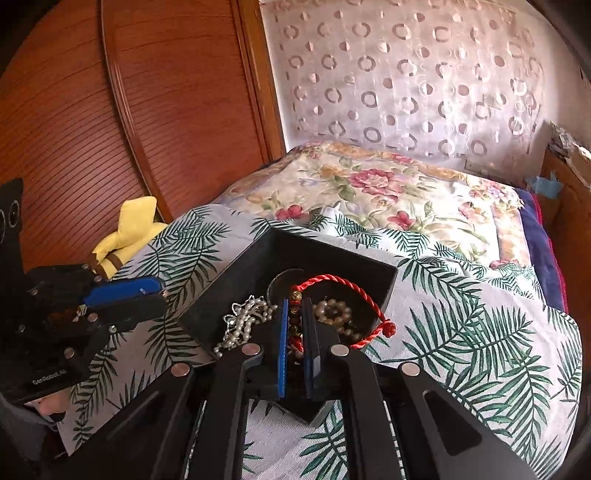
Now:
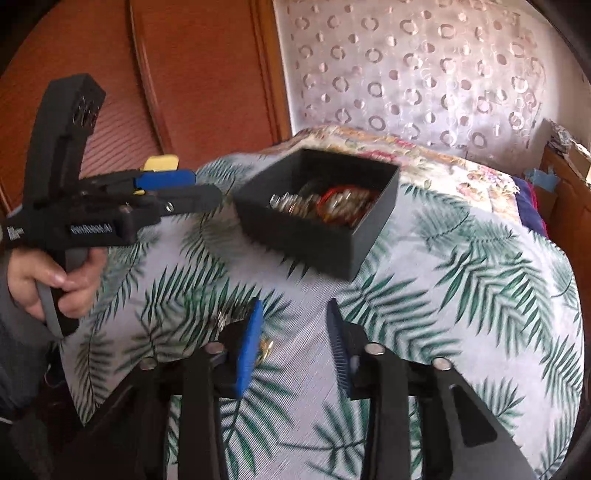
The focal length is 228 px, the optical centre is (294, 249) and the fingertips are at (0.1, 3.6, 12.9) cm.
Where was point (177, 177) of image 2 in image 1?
[125, 289]
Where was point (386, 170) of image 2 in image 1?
[379, 273]
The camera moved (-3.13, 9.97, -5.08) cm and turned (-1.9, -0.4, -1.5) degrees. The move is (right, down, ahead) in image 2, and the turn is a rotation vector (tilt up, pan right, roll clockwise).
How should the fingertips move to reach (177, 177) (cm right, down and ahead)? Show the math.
Match in image 1: (125, 289)
Lens distortion: too large to triangulate
Estimated depth ≈ 19.1 cm
Right of the camera ≈ -11.2 cm
Down from the camera ≈ -6.9 cm
From the fingertips = (right, down, depth) - fingertips = (-11.2, -6.9, 19.1) - (0.1, 3.6, 12.9) = (-11.3, -10.5, 6.2) cm
Between the fingers? no
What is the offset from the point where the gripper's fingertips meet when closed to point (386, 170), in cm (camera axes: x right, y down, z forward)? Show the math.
Match in image 1: (379, 273)
Lens distortion: too large to triangulate
Estimated depth ≈ 21.9 cm
Right of the camera ≈ 9.8 cm
Down from the camera ≈ -8.4 cm
From the fingertips = (right, down, depth) - fingertips = (9.8, -8.4, 21.9) - (0.1, 3.6, 12.9) = (9.7, -12.0, 9.0) cm
Between the fingers? no
